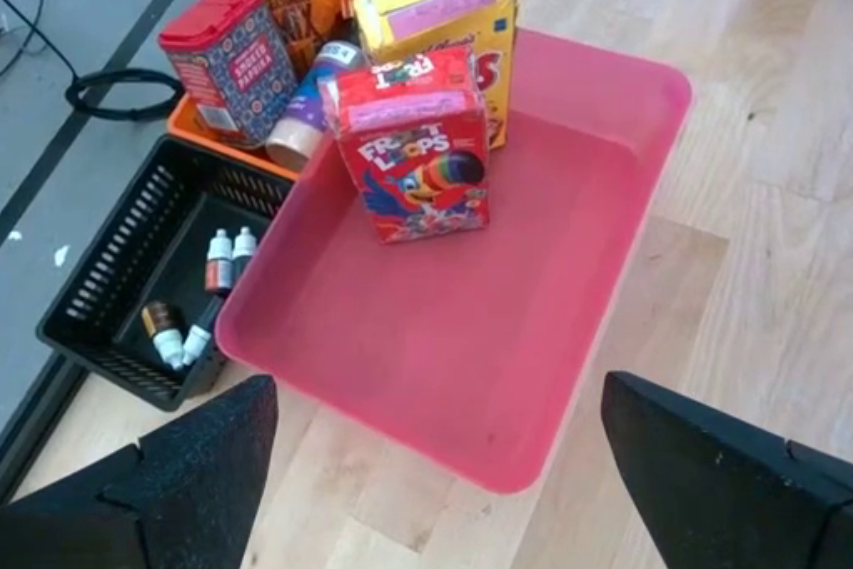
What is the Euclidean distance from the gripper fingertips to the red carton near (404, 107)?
174 mm
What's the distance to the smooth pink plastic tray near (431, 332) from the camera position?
343 mm
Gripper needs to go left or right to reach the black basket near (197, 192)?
left
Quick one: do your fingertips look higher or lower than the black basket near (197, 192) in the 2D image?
lower
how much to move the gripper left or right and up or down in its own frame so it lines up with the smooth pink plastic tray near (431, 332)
right: 18 mm / down: 83 mm
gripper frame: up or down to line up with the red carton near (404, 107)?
up
